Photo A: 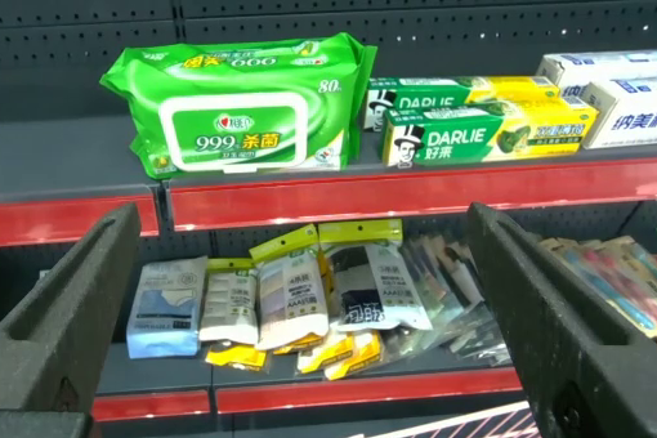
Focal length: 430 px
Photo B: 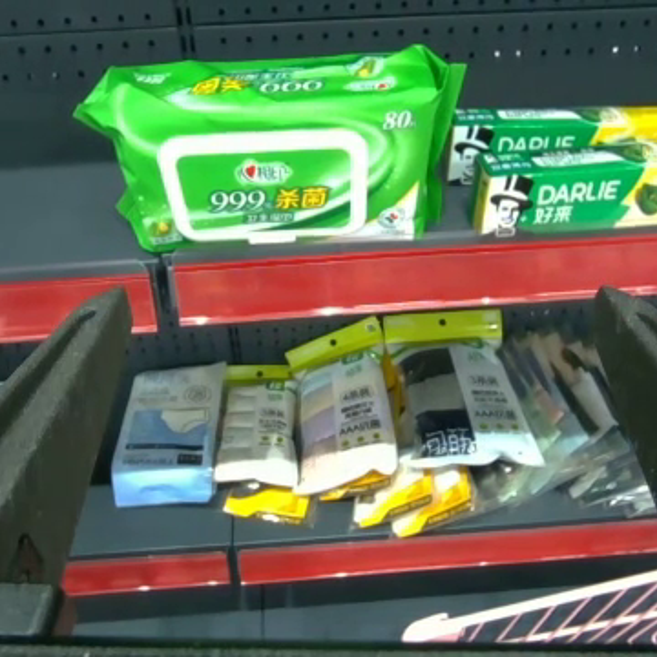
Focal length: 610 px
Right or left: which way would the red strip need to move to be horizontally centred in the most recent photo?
left
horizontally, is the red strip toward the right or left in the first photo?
left
